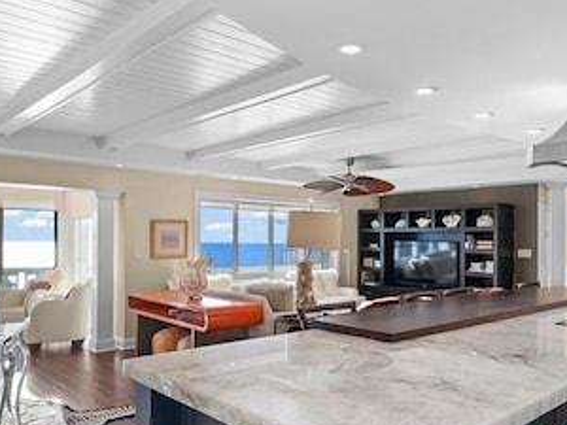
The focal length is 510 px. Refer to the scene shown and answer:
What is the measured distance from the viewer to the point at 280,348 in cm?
204

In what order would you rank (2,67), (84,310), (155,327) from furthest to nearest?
(84,310)
(155,327)
(2,67)

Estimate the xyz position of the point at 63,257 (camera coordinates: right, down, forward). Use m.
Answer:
(-3.49, 0.77, 8.74)

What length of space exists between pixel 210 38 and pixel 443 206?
612 centimetres

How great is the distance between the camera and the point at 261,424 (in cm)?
123

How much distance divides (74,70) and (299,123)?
80.7 inches

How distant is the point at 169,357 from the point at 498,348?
4.16 ft

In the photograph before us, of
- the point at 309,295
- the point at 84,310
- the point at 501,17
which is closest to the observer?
the point at 501,17

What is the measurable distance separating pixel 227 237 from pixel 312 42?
5.77 metres

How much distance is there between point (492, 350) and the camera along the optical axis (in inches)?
75.5

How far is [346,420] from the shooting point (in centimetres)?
119

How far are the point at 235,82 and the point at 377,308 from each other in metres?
1.87

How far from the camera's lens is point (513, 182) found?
23.7 feet

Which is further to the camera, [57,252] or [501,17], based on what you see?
[57,252]

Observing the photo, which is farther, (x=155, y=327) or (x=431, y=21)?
(x=155, y=327)

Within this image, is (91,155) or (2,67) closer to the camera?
(2,67)

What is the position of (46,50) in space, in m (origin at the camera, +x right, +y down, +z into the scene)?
(-1.35, -0.93, 3.24)

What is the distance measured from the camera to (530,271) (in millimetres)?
7409

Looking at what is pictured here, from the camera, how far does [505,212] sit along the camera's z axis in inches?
299

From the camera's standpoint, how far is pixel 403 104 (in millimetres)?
3334

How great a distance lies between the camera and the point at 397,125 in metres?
4.66

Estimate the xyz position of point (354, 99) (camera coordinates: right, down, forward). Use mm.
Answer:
(572, -867, 4025)

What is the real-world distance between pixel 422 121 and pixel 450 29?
2.38 metres
